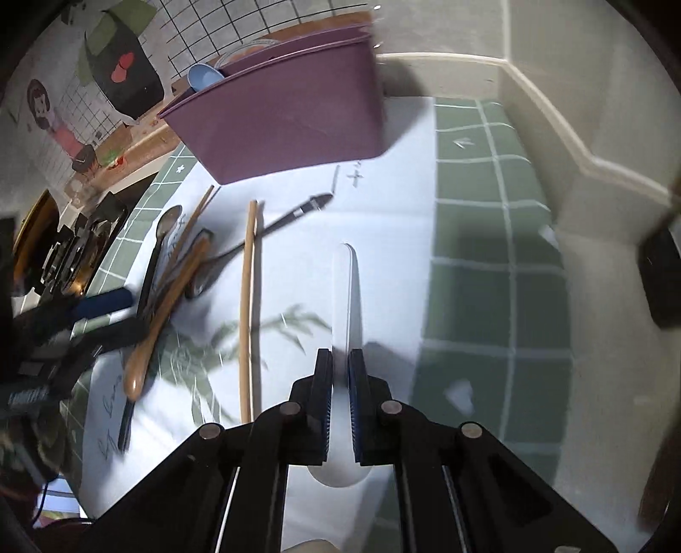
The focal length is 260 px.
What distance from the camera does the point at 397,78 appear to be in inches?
8.67

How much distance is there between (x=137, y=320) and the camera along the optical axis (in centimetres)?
12.6

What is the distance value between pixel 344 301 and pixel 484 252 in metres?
0.087

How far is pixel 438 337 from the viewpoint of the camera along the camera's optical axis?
0.407 ft

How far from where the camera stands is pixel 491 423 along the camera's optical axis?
9.6 centimetres

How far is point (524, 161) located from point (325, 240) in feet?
0.544

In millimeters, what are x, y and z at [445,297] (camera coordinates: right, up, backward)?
(56, -5, -132)

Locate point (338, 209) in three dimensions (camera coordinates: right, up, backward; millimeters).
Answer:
(-1, 56, -180)

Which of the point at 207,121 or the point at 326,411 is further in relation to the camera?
the point at 207,121

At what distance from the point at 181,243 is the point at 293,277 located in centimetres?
13.6

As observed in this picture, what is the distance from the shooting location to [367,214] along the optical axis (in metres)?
0.171

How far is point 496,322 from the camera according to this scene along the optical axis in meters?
0.116

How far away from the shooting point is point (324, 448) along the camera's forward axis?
0.064m

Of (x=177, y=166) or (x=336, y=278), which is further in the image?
(x=177, y=166)

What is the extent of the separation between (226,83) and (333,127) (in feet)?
0.298

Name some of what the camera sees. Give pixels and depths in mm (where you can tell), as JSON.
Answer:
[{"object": "purple utensil holder", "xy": [290, 123], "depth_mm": 171}, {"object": "green checked mat", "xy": [490, 255], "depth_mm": 133}, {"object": "pale wall curb", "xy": [596, 162]}, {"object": "wooden spoon", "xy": [166, 311], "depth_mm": 173}, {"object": "stove", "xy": [64, 255]}, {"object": "blue spoon", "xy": [204, 79]}]

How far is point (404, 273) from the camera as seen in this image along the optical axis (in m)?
0.145

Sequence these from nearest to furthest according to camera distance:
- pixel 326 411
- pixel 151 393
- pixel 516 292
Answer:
pixel 326 411, pixel 516 292, pixel 151 393
